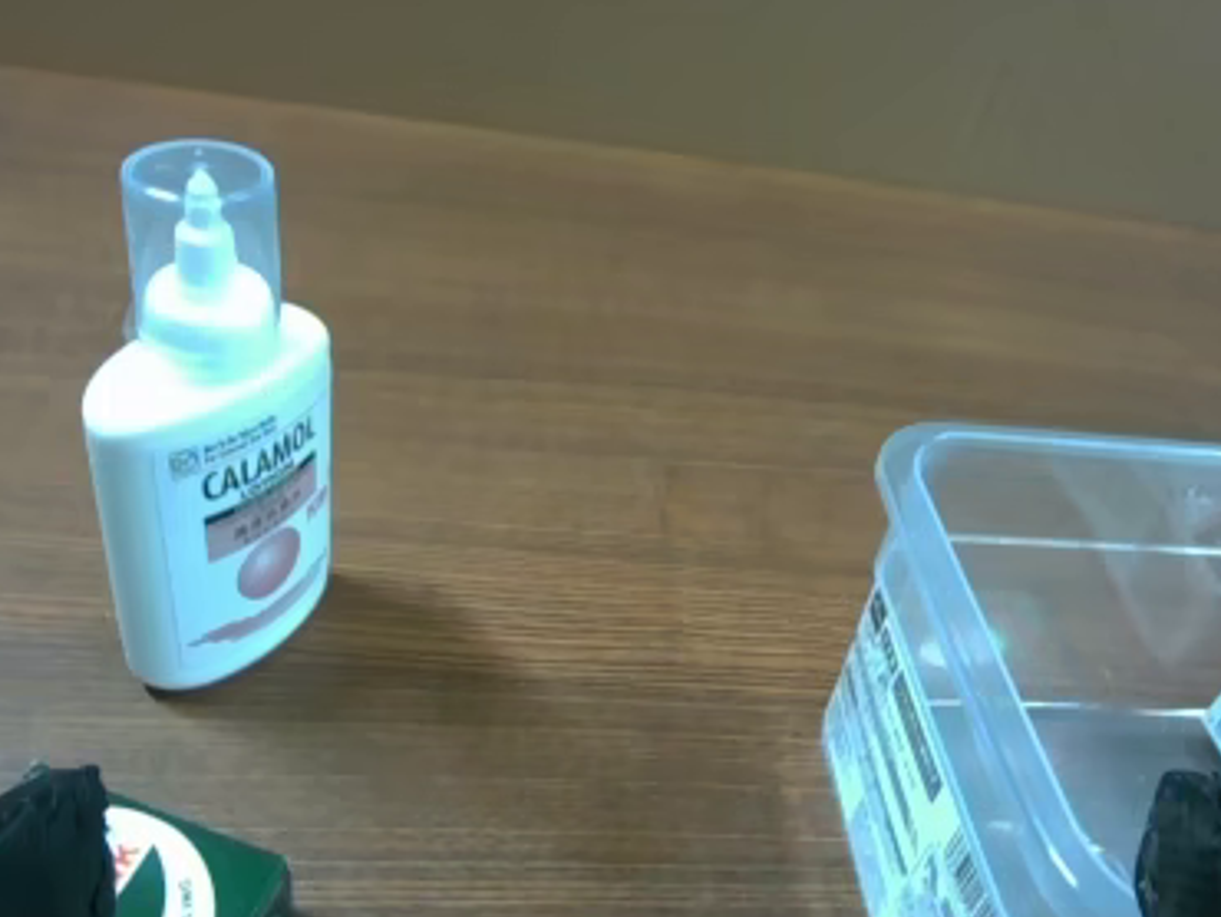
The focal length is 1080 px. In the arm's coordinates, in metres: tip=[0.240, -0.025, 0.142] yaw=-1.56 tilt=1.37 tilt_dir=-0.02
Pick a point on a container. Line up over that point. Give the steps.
Container: at (928, 743)
Going straight down, the gripper lands: below the image
Offset right in the image ≈ 0.076 m
Offset up in the image ≈ 0.080 m
Image right, in the arm's axes = (cos(yaw), sin(yaw)) = (cos(-1.56), sin(-1.56)) = (0.011, -1.000)
Image up, in the arm's axes = (-sin(yaw), cos(yaw)) = (1.000, 0.011)
Move = offset right × image right + offset up × image up = 0.076 × (0.011, -1.000) + 0.080 × (1.000, 0.011) = (0.081, -0.075) m
New position = tip + move = (0.240, -0.025) + (0.081, -0.075) = (0.321, -0.100) m
Distance to move = √(0.081² + (-0.075)²) = 0.110 m
Lined up already (within 0.02 m)? 0.110 ≥ 0.02, so no
